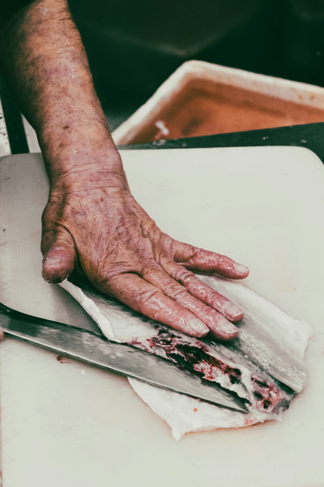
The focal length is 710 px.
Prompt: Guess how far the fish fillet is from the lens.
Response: around 23.2 in

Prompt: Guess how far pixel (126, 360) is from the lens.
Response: around 23.5 in

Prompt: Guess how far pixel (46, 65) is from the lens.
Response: around 29.1 in

